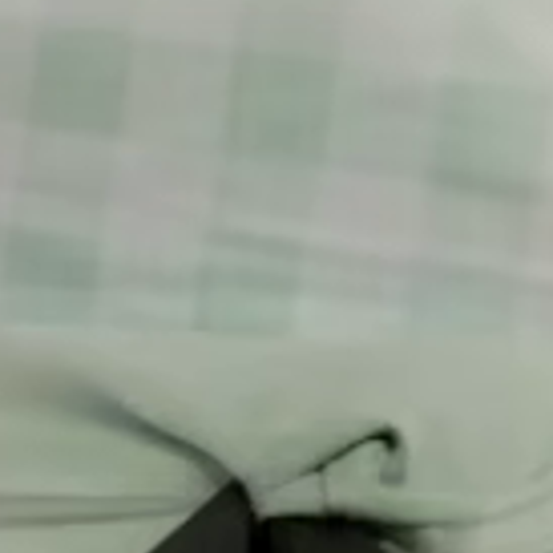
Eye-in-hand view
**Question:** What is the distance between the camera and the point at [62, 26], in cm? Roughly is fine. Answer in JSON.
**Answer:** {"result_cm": 33}

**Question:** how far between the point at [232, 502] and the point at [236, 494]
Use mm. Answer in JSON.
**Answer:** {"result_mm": 7}

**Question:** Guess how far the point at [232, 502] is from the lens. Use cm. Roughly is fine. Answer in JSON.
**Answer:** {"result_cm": 17}

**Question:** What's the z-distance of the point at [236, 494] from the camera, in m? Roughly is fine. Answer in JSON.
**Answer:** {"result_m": 0.18}

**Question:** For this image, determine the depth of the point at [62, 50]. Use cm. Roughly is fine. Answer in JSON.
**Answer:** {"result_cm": 33}

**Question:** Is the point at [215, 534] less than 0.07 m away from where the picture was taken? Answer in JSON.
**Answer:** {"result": false}

